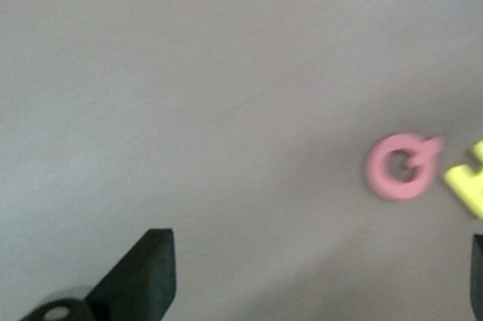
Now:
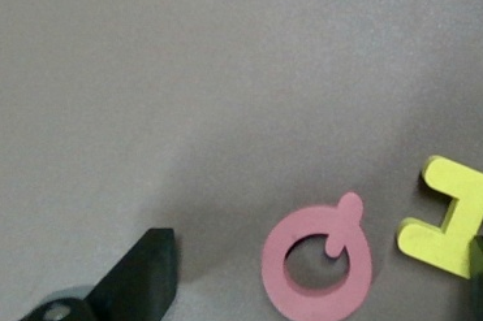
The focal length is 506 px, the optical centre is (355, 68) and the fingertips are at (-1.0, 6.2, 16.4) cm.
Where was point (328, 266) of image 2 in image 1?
[404, 170]
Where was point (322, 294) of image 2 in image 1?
[396, 183]
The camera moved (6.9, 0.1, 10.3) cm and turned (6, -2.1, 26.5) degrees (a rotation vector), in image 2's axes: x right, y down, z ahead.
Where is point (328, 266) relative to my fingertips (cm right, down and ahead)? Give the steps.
In image 1: (404, 170)
Lens distortion: small
With the camera's turn undone = (404, 170) rotated by (-6, 2.1, -26.5) degrees = (478, 187)
Disparity in x = 478 − 328 = 150 px
Pixels from centre = 478 − 355 = 123 px
Depth = (focal length × move right − pixels from centre × move ahead) ÷ disparity = (506 × 6.9 − 123 × 10.3) ÷ 150 = (3491.4 − 1266.9) ÷ 150 = 2224.5 ÷ 150 = 14.8 cm
Right of the camera = (x − centre x) × depth ÷ focal length = (328 − 355) × 14.8 ÷ 506 = -0.8 cm
Down from the camera = (y − centre y) × depth ÷ focal length = (266 − 68) × 14.8 ÷ 506 = 5.8 cm
Offset = (right, down, depth) − fingertips = (-0.8, 5.8, 14.8) − (-1.0, 6.2, 16.4) = (0.2, -0.4, -1.6) cm
Would the fingertips close on that exact spot? yes
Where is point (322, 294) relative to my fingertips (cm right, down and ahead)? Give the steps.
In image 1: (396, 183)
Lens distortion: small
With the camera's turn undone = (396, 183) rotated by (-6, 2.1, -26.5) degrees = (476, 203)
Disparity in x = 476 − 322 = 154 px
Pixels from centre = 476 − 355 = 121 px
Depth = (focal length × move right − pixels from centre × move ahead) ÷ disparity = (506 × 6.9 − 121 × 10.3) ÷ 154 = (3491.4 − 1246.3) ÷ 154 = 2245.1 ÷ 154 = 14.6 cm
Right of the camera = (x − centre x) × depth ÷ focal length = (322 − 355) × 14.6 ÷ 506 = -1.0 cm
Down from the camera = (y − centre y) × depth ÷ focal length = (294 − 68) × 14.6 ÷ 506 = 6.5 cm
Offset = (right, down, depth) − fingertips = (-1.0, 6.5, 14.6) − (-1.0, 6.2, 16.4) = (0.0, 0.3, -1.8) cm
Would the fingertips close on that exact spot? yes
